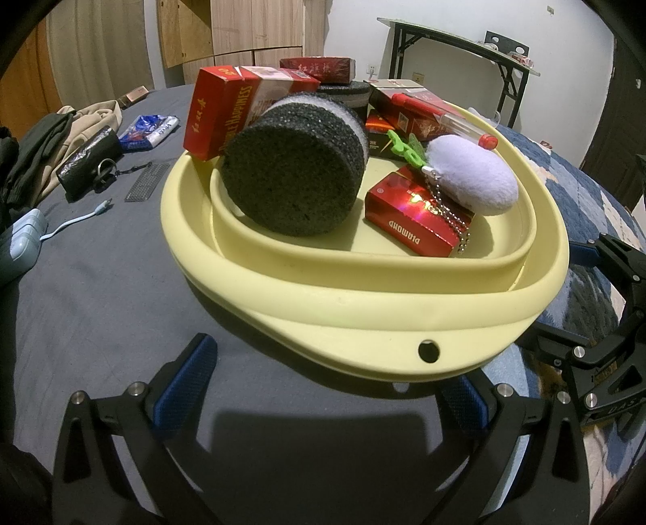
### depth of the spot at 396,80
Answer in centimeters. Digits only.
18.0

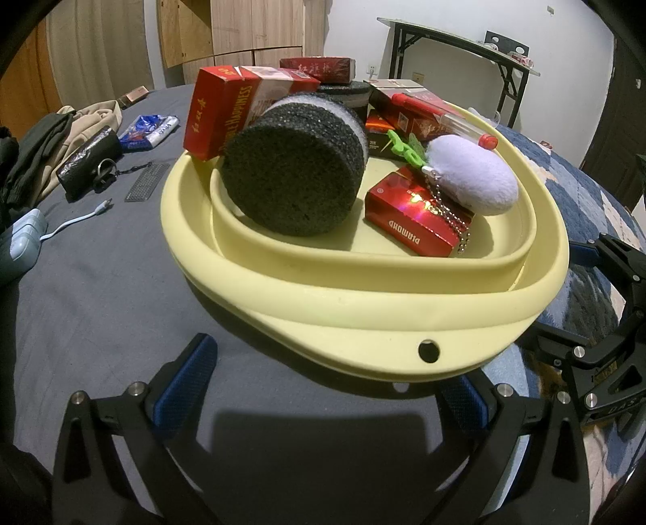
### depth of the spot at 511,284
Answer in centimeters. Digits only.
9.8

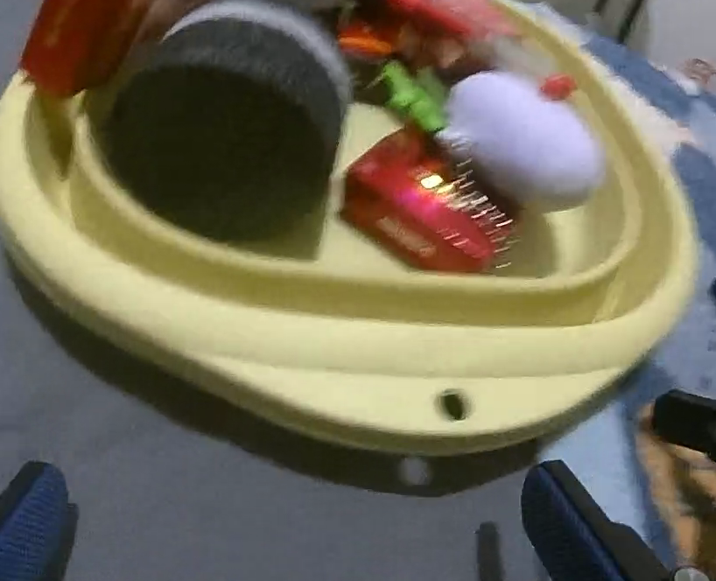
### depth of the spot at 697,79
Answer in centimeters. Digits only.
161.6

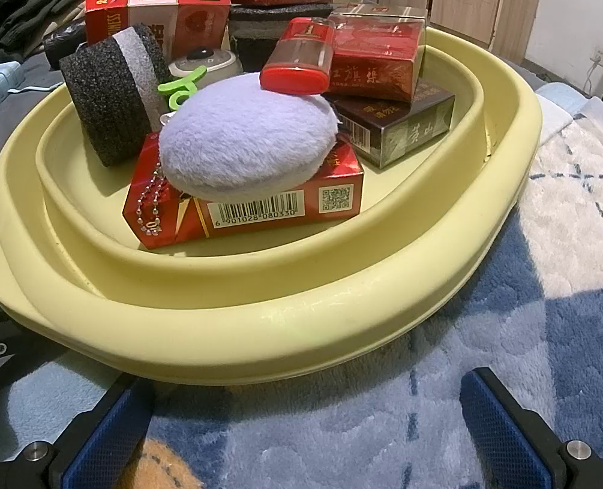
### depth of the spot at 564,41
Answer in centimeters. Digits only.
127.3

